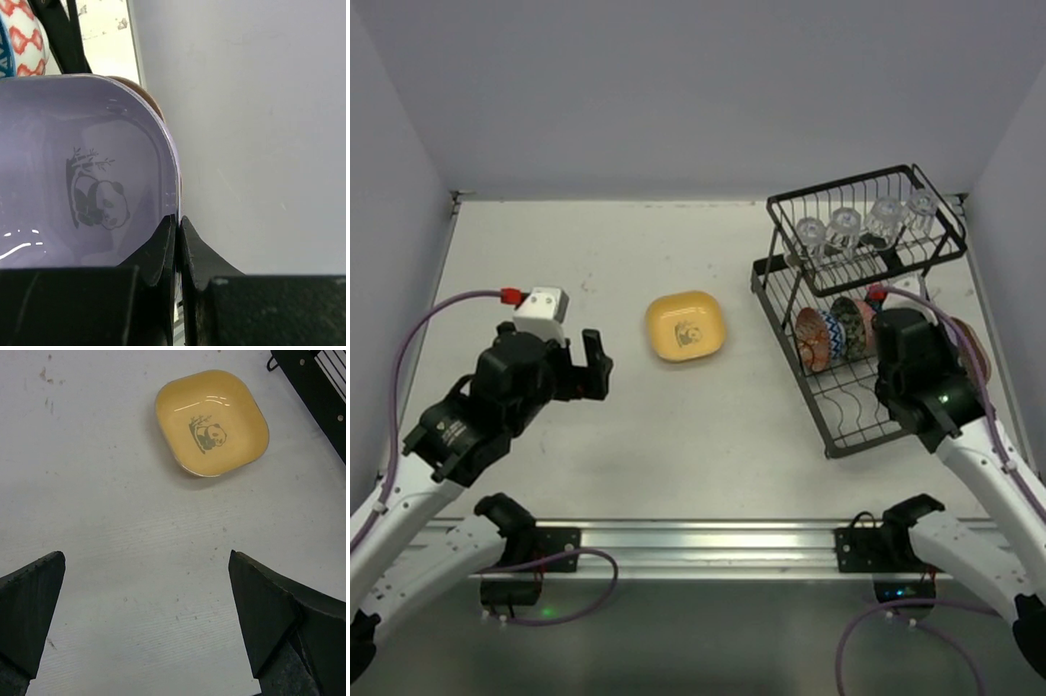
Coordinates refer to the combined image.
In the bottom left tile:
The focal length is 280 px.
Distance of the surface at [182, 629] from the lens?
around 13.8 inches
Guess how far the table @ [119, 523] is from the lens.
around 14.1 inches
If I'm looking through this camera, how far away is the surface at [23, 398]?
around 14.4 inches
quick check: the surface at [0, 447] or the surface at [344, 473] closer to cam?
the surface at [0, 447]
